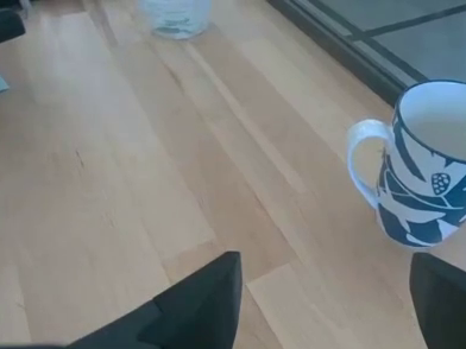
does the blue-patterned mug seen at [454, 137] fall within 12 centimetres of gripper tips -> No
